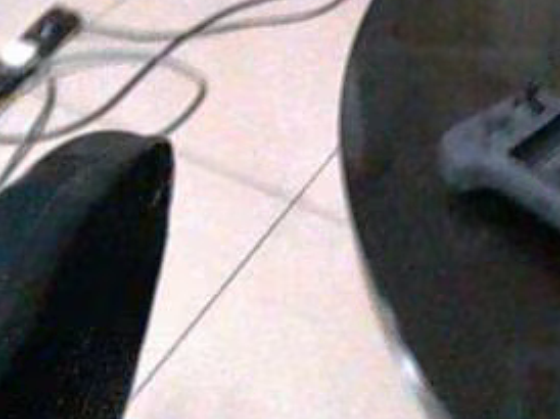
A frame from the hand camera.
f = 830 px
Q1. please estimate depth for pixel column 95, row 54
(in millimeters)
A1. about 1259 mm

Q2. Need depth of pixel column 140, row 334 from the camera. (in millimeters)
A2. about 97 mm

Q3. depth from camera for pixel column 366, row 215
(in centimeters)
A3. about 38.6 cm

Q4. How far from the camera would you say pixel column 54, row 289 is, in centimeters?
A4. about 7.1 cm

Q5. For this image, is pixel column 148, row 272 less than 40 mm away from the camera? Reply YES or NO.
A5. NO

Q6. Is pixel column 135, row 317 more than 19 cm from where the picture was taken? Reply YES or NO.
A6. NO

